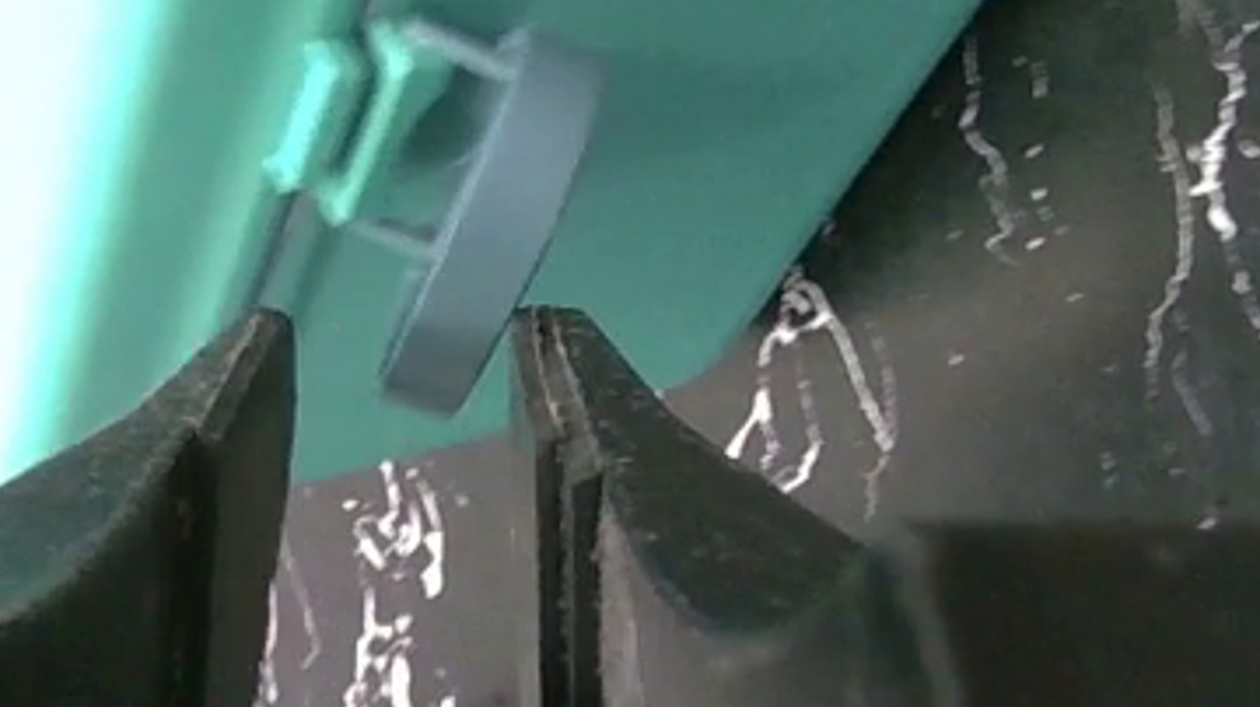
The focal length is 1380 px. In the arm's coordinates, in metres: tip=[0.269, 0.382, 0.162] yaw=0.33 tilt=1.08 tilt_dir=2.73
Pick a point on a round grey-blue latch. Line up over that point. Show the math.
Round grey-blue latch: at (484, 250)
Where the gripper would land: (428, 325)
Offset right in the picture ≈ 0.006 m
Offset up in the picture ≈ 0.009 m
Picture right, in the arm's axes = (cos(yaw), sin(yaw)) = (cos(0.33), sin(0.33)) = (0.946, 0.324)
Picture up, in the arm's axes = (-sin(yaw), cos(yaw)) = (-0.324, 0.946)
Move = offset right × picture right + offset up × picture up = 0.006 × (0.946, 0.324) + 0.009 × (-0.324, 0.946) = (0.003, 0.010) m
Target = tip + move = (0.269, 0.382) + (0.003, 0.010) = (0.272, 0.392) m
Length of the move = √(0.003² + 0.010²) = 0.010 m
Already lined up (within 0.02 m)? 0.010 < 0.02, so yes
